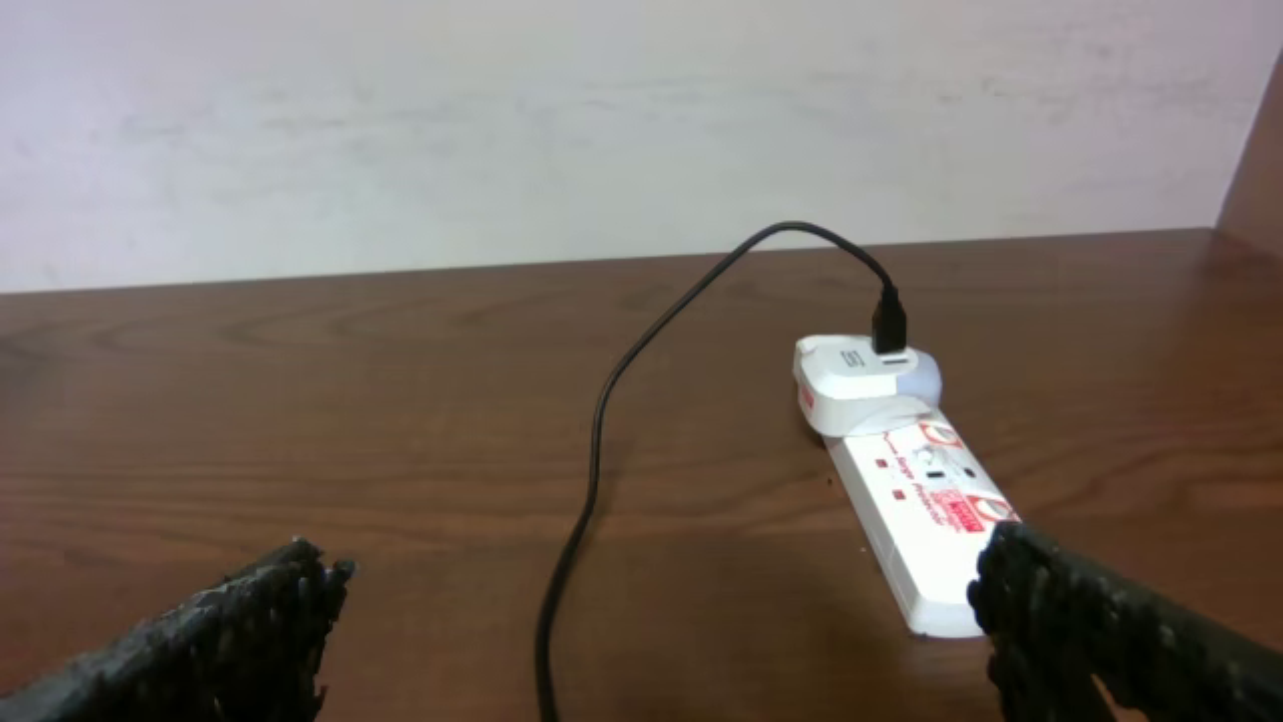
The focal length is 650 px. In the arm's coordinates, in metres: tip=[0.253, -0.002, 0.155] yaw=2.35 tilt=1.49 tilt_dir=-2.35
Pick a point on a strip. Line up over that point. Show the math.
Strip: pixel (933, 500)
Going straight down, the gripper lands: below the picture
Gap right in the picture: about 0.126 m
Gap up in the picture: about 0.161 m
Picture right, in the arm's axes = (cos(yaw), sin(yaw)) = (cos(2.35), sin(2.35)) = (-0.703, 0.711)
Picture up, in the arm's axes = (-sin(yaw), cos(yaw)) = (-0.711, -0.703)
Move = gap right * picture right + gap up * picture up = 0.126 * (-0.703, 0.711) + 0.161 * (-0.711, -0.703) = (-0.203, -0.024) m
Goal = tip + move = (0.253, -0.002) + (-0.203, -0.024) = (0.050, -0.026) m
Distance to move = sqrt((-0.203)^2 + (-0.024)^2) = 0.204 m
Lined up already (within 0.02 m)? 0.204 >= 0.02, so no
